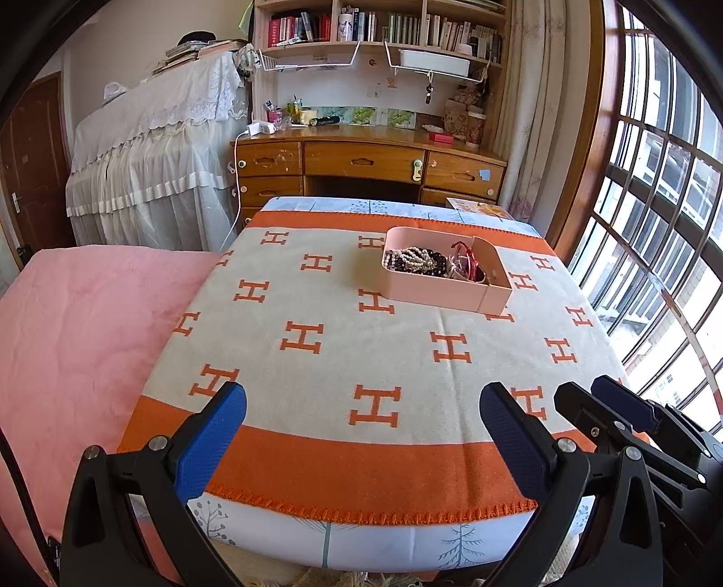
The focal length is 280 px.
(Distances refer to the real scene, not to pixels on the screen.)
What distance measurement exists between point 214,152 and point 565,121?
1484mm

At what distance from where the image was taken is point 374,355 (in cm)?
30.4

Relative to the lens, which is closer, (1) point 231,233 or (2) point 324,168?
(2) point 324,168

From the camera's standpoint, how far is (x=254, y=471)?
0.661ft

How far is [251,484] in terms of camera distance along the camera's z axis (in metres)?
0.192

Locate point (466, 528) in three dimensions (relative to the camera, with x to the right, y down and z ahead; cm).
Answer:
(9.0, 18.9, 16.6)

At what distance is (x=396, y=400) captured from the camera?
0.264 meters

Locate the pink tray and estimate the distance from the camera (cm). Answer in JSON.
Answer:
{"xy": [434, 293], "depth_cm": 34.8}

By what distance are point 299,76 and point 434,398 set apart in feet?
5.543

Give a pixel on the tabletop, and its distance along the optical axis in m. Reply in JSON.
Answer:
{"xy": [406, 542], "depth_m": 0.161}

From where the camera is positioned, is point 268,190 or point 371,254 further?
point 268,190

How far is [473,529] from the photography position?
0.538 ft

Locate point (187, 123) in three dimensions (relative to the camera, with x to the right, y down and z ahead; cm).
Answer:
(-80.2, -85.1, 89.3)

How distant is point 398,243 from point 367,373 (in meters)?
0.237

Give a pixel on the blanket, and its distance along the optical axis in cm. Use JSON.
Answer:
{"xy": [343, 325], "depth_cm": 33.3}

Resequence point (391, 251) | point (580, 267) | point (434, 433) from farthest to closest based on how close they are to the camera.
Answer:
point (580, 267) → point (391, 251) → point (434, 433)

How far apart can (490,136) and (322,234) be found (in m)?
1.108

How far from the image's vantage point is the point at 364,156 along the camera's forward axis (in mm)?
992

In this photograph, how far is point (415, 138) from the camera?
103.4 centimetres

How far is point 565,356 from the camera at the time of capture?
302 millimetres
